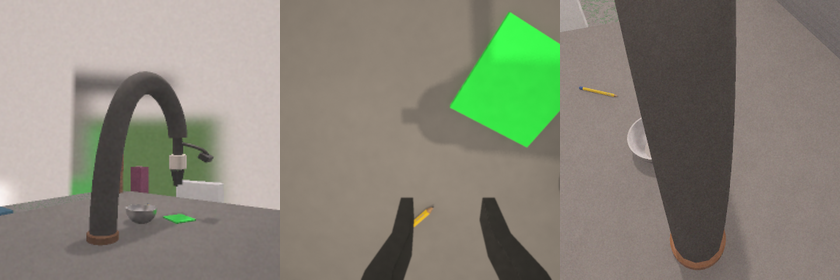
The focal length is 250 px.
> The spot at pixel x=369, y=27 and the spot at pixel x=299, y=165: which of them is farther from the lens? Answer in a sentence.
Between the spot at pixel x=299, y=165 and the spot at pixel x=369, y=27, the one that lies farther from the camera is the spot at pixel x=299, y=165.
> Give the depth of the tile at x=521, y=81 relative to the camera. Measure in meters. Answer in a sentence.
Along the camera's viewing axis, the tile at x=521, y=81 is 0.210 meters out.
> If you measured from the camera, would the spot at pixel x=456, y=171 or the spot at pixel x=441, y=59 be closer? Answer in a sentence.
The nearer to the camera, of the spot at pixel x=456, y=171 and the spot at pixel x=441, y=59, is the spot at pixel x=441, y=59.
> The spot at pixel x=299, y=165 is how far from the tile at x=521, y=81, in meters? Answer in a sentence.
The straight-line distance between the tile at x=521, y=81 and the spot at pixel x=299, y=165 is 0.244 meters.
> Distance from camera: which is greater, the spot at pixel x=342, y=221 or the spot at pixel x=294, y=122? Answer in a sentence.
For the spot at pixel x=342, y=221 versus the spot at pixel x=294, y=122, the deeper object is the spot at pixel x=342, y=221.
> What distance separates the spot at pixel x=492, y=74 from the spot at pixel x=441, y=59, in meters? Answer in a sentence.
The straight-line distance between the spot at pixel x=492, y=74 and the spot at pixel x=441, y=59 is 0.045 meters.
